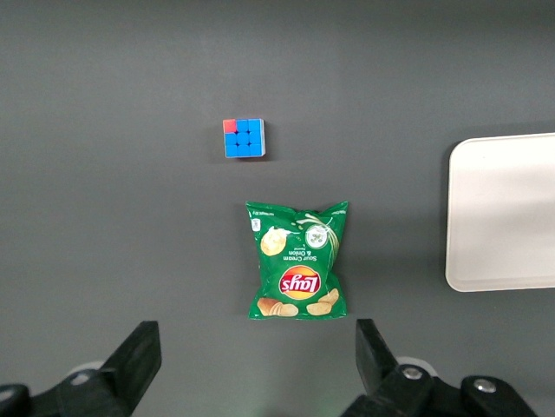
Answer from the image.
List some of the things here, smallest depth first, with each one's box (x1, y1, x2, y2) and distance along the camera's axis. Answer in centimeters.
rubik's cube: [223, 119, 265, 158], 49.4 cm
green chip bag: [246, 202, 349, 320], 52.9 cm
white tray: [446, 133, 555, 292], 56.4 cm

